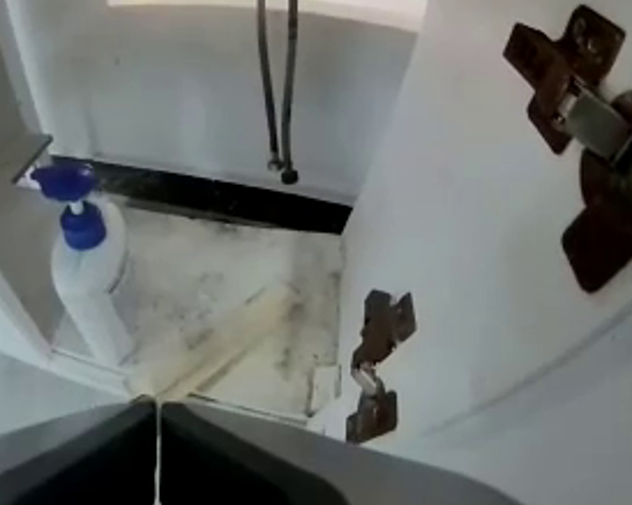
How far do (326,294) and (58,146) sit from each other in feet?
2.153

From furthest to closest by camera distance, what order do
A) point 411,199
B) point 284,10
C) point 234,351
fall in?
point 284,10 > point 234,351 > point 411,199

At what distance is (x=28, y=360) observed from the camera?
0.291 metres

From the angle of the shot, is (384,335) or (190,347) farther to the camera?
(190,347)

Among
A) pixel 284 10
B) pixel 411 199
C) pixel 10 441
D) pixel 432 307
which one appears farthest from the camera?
pixel 284 10

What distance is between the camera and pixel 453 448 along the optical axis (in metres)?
0.142

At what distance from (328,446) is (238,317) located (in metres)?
0.298

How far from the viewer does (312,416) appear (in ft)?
1.066

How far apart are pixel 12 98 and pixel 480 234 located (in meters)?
0.702

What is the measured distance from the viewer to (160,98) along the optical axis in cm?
53.9

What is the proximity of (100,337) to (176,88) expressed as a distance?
1.510ft

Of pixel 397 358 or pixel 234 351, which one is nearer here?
pixel 397 358

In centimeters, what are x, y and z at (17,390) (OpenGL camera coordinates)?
(-44.5, -24.0, -39.6)

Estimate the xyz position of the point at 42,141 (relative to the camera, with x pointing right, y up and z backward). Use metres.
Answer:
(-0.470, 0.203, -0.468)

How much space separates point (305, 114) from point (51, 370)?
1.756 feet

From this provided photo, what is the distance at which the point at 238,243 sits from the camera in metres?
0.436

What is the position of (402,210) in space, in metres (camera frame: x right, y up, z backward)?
(0.069, 0.032, -0.293)

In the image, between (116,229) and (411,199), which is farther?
(411,199)

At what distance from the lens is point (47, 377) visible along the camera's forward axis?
42.9 centimetres

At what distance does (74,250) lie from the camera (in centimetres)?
20.0

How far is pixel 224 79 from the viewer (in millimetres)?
522

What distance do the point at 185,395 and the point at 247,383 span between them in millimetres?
61

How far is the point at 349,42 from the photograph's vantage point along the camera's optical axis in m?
0.493
